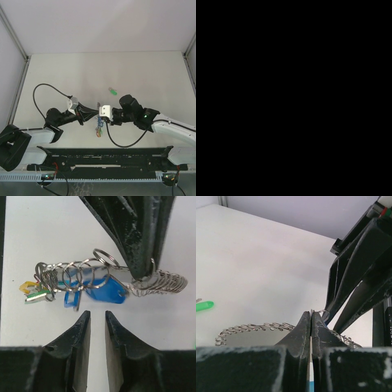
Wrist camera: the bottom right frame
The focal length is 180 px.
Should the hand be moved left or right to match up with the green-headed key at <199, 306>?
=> Left.
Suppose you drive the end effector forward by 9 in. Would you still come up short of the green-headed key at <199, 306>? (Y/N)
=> N.
